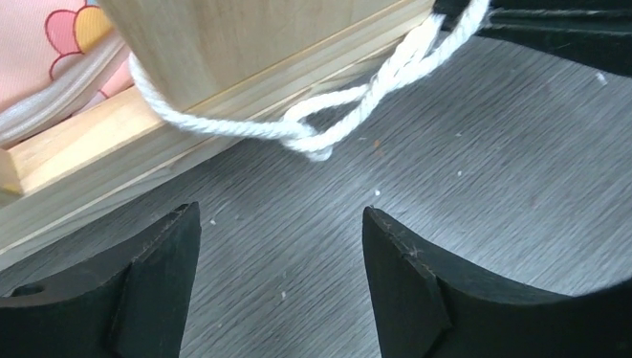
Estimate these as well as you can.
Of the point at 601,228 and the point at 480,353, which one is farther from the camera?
the point at 601,228
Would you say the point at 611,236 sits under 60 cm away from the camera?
yes
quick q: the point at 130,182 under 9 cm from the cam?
no
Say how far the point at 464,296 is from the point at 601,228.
My estimate is 21.8 cm.
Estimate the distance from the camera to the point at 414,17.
Approximately 13.4 cm.
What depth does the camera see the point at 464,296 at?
7.0 cm, roughly.
